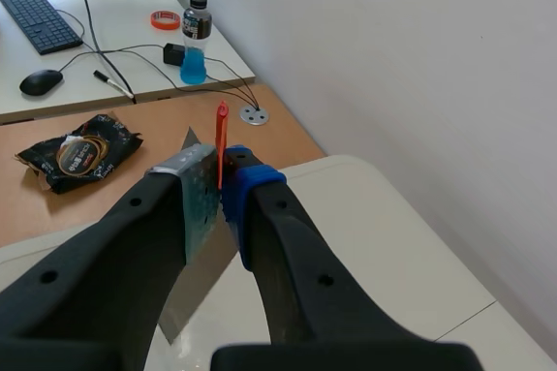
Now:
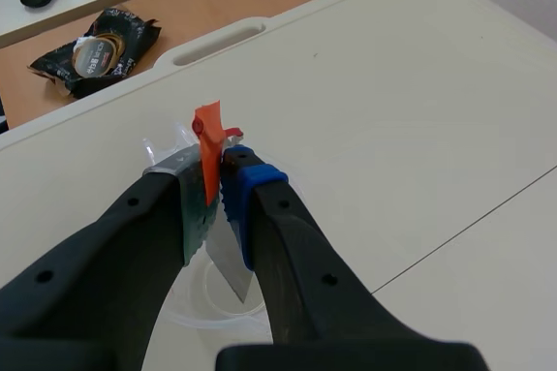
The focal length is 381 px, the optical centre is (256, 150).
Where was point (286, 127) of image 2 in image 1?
[242, 280]
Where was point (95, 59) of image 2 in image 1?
[79, 158]
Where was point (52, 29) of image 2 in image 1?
[43, 118]
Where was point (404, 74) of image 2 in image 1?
[335, 248]
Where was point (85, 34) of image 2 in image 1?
[74, 132]
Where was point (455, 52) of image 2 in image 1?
[374, 236]
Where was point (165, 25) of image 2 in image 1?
[147, 138]
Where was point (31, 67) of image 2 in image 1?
[18, 156]
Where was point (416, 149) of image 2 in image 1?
hidden
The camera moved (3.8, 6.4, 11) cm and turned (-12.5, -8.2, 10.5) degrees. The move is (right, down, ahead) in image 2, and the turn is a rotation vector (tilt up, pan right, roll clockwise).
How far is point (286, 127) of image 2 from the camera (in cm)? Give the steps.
In image 1: (242, 280)
Lens distortion: small
With the camera's turn undone = (242, 280) rotated by (12.5, 8.2, -10.5) degrees = (312, 189)
Disparity in y = 189 − 127 = 62 px
Pixels from centre = 189 − 150 = 39 px
Depth = (focal length × move down − pixels from centre × move ahead) ÷ disparity = (381 × 6.4 − 39 × 11) ÷ 62 = (2438.4 − 429) ÷ 62 = 2009.4 ÷ 62 = 32.4 cm
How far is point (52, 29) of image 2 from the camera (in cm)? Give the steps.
In image 1: (43, 118)
Lens distortion: small
With the camera's turn undone = (43, 118) rotated by (12.5, 8.2, -10.5) degrees = (95, 71)
Disparity in x = 95 − 52 = 43 px
Pixels from centre = 95 − 256 = -161 px
Depth = (focal length × move right − pixels from centre × move ahead) ÷ disparity = (381 × 3.8 − (-161) × 11) ÷ 43 = (1447.8 − (-1771)) ÷ 43 = 3218.8 ÷ 43 = 74.9 cm
